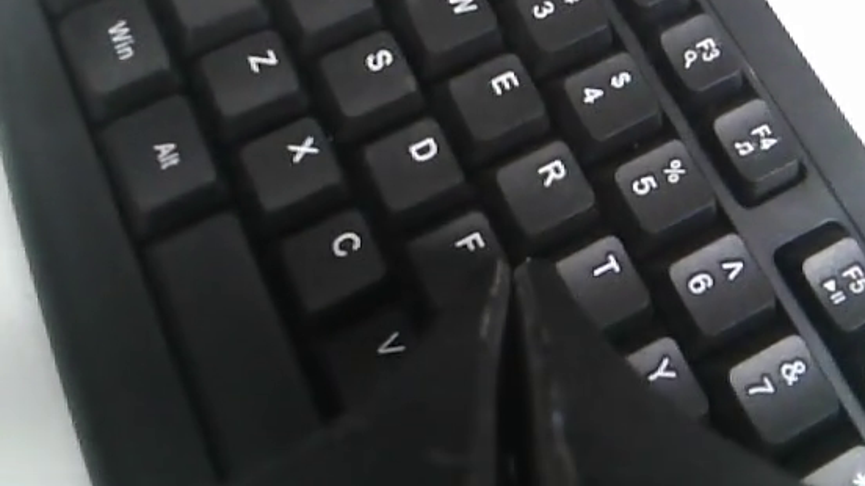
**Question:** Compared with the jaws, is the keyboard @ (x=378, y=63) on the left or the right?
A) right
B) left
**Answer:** B)

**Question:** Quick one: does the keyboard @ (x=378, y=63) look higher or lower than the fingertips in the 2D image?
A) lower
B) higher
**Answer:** B)

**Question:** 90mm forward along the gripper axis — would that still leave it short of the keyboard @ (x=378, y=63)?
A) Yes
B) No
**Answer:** B)

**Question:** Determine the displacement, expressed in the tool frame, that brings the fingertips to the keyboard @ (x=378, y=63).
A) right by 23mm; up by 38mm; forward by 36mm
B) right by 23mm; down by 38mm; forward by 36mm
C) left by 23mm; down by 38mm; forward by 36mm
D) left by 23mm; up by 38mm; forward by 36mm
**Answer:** D)

